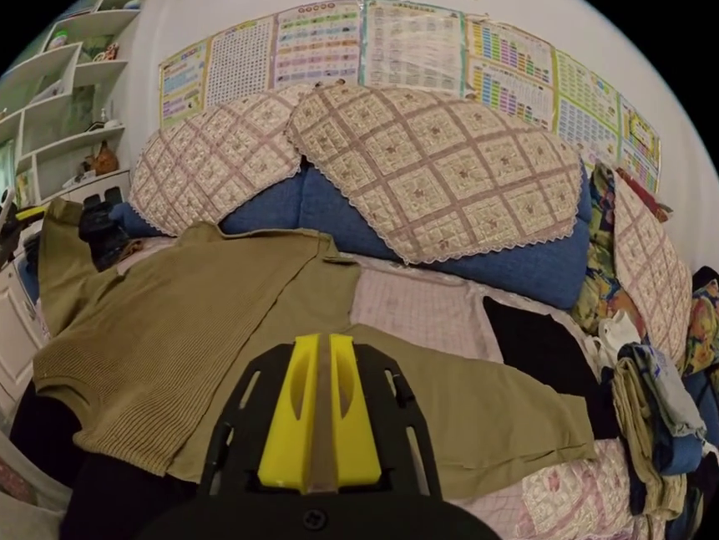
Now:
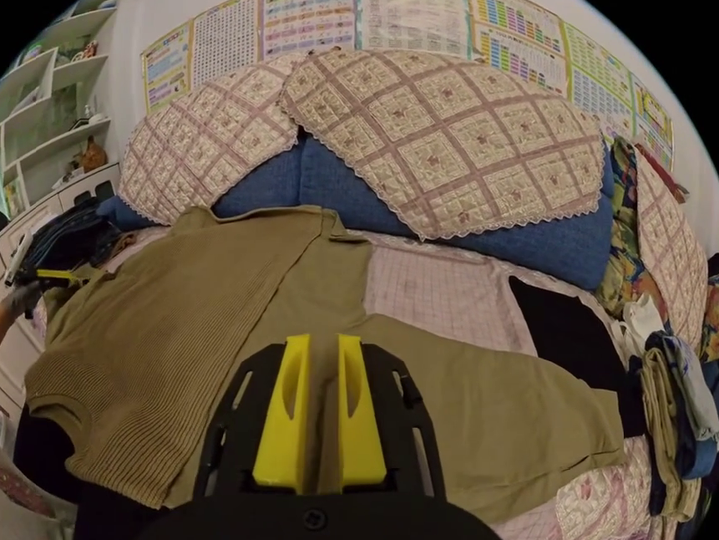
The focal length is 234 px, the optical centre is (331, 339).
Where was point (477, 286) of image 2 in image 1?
[452, 304]
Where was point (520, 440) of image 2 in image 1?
[484, 431]
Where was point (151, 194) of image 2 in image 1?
[161, 205]
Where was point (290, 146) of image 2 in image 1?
[293, 174]
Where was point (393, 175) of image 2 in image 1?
[383, 206]
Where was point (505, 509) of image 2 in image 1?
[470, 488]
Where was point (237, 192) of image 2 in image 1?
[243, 212]
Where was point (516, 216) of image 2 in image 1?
[492, 243]
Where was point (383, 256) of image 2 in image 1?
[370, 276]
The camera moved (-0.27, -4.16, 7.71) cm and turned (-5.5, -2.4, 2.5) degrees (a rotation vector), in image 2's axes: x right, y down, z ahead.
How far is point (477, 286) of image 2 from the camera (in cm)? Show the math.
In image 1: (452, 304)
Lens distortion: too large to triangulate
Depth ≈ 59.0 cm
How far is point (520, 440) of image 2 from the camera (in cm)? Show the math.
In image 1: (484, 431)
Lens distortion: too large to triangulate
Depth ≈ 28.8 cm
